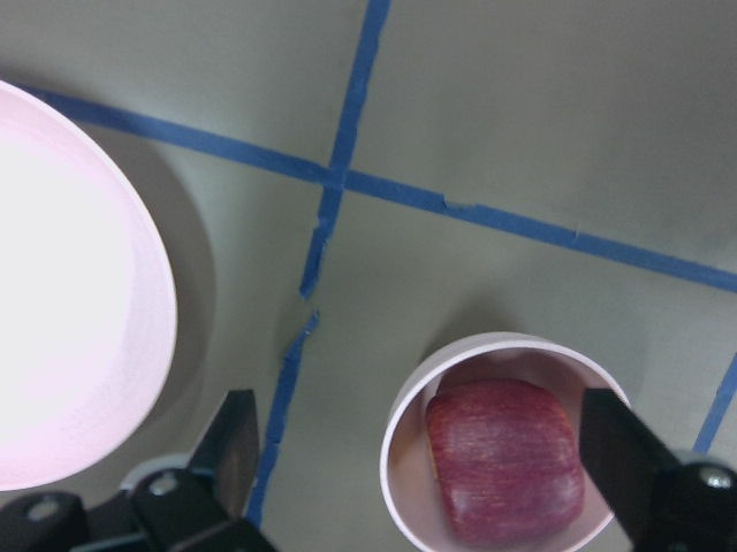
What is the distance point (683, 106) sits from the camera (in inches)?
10.25

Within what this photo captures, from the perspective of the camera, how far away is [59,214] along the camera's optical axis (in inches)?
9.98

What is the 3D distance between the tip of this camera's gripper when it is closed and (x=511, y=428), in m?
0.106

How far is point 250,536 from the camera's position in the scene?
0.077 meters

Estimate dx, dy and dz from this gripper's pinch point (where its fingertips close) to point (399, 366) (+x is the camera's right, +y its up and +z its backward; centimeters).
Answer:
(0.0, -1.1, -12.8)

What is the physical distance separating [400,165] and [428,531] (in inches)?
6.80

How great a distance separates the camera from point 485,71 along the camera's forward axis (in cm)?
25.2

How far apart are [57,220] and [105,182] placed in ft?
0.129

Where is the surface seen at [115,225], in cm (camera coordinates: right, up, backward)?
(-12.2, 2.2, -25.1)

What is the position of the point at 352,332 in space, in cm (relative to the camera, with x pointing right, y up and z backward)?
(-1.3, -3.1, -28.1)

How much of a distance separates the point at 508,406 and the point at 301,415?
0.363 ft

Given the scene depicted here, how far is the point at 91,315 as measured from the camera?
267 mm

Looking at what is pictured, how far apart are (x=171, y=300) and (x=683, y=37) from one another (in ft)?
0.878

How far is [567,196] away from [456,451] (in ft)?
0.444

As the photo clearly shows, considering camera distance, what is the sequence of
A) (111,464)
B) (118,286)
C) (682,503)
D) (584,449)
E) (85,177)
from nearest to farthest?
(682,503)
(584,449)
(85,177)
(118,286)
(111,464)

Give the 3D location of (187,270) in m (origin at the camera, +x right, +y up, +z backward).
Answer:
(-0.095, 0.002, -0.268)

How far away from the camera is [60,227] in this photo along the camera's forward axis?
255 mm

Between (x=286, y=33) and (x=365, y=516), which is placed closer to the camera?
(x=286, y=33)

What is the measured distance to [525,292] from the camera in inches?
11.04

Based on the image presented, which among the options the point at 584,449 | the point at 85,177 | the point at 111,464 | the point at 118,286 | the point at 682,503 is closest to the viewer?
the point at 682,503

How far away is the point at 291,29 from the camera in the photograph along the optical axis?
0.796 feet

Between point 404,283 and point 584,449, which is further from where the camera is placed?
point 404,283

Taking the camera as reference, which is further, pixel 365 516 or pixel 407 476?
pixel 365 516

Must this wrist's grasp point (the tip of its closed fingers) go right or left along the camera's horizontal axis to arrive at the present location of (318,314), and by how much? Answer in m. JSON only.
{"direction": "left", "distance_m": 0.042}

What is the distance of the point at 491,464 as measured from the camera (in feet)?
0.798

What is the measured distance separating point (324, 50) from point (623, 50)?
14.0 centimetres

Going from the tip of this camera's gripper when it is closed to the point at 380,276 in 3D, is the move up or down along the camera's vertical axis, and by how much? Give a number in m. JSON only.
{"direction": "up", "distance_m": 0.037}
